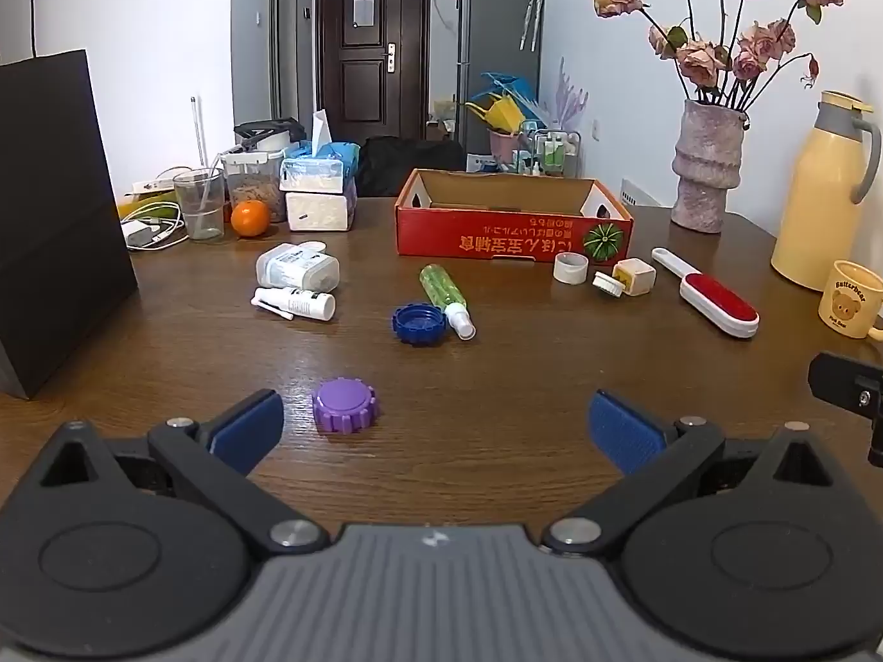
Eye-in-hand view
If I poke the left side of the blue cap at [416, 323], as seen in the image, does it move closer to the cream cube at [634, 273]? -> yes
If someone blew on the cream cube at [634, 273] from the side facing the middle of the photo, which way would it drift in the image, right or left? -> right
